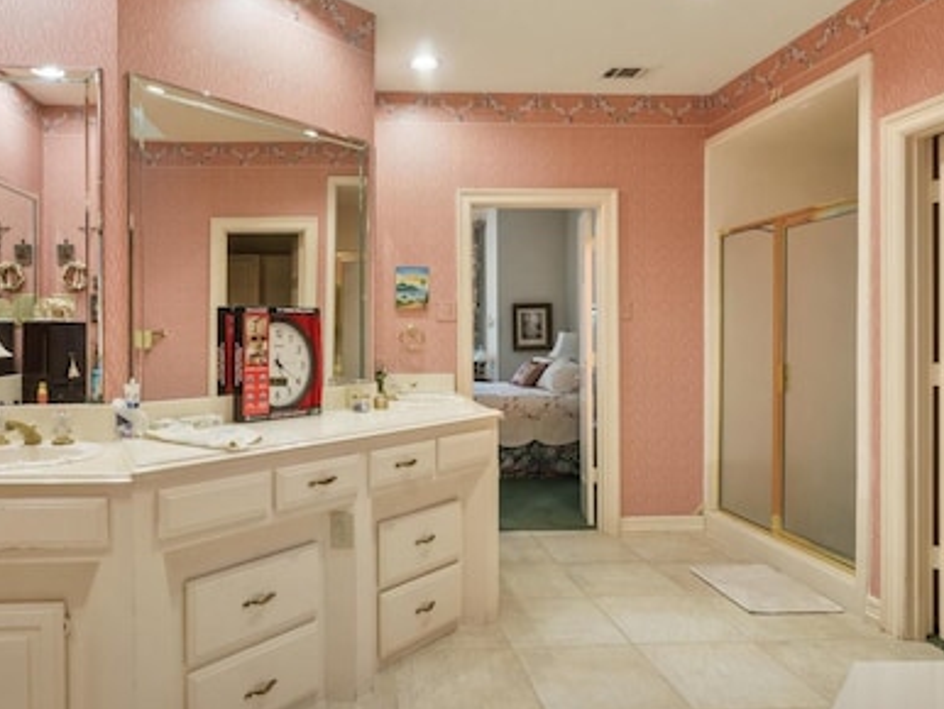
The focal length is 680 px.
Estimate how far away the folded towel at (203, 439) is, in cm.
190.3
